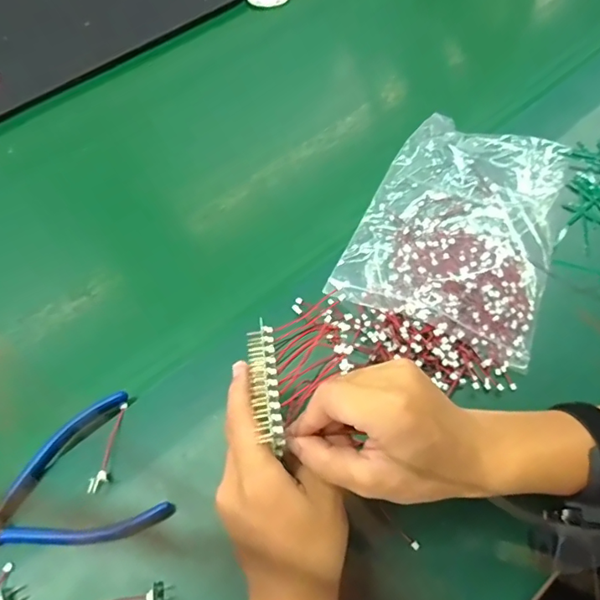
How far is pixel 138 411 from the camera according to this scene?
0.398 meters

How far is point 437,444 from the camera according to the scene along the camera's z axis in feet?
0.835

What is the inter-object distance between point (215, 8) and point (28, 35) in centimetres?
22.9

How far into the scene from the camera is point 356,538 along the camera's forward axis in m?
0.321

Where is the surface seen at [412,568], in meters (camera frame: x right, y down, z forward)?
(0.078, 0.182, 0.315)

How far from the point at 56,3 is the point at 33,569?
684mm

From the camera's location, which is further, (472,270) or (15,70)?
(15,70)

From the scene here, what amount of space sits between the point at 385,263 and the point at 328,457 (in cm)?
20.6

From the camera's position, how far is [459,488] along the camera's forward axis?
0.874ft

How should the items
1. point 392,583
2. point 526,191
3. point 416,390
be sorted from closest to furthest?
point 416,390 < point 392,583 < point 526,191

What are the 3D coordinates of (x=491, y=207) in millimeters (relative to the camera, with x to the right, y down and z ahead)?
(182, -86, 444)

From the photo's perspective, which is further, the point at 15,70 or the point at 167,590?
the point at 15,70

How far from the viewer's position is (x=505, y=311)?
15.18 inches

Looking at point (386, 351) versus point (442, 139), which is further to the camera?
point (442, 139)

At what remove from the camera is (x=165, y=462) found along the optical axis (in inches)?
14.65

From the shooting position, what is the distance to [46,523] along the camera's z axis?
364 millimetres

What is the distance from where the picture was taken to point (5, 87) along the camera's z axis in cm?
62.7

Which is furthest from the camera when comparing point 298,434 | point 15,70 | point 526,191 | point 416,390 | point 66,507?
point 15,70

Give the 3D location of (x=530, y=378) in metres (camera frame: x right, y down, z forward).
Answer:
(0.306, 0.104, 0.604)

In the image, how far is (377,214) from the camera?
1.441 ft

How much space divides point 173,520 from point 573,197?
442mm

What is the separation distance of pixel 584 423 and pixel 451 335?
0.385ft

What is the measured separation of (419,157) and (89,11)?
0.495m
